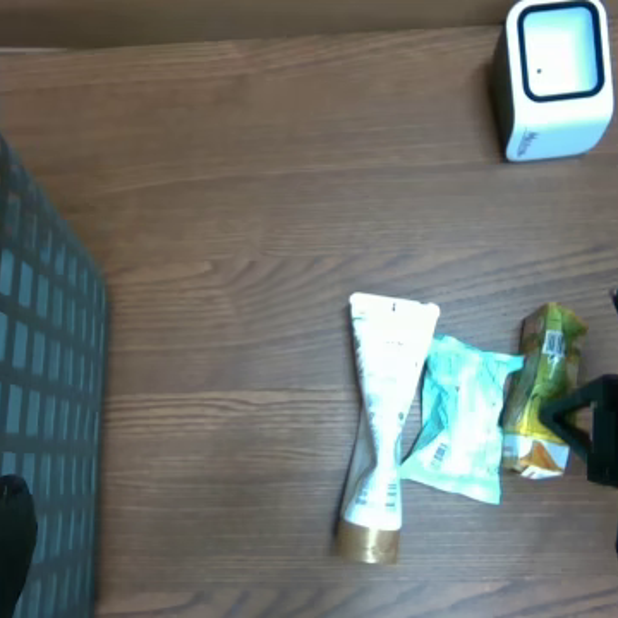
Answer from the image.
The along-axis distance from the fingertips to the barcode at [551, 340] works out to 0.314 metres.
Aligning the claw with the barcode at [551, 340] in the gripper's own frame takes 0.185 metres right and 0.142 metres down.
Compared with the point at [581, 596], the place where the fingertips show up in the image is higher.
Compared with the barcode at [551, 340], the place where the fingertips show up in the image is lower.
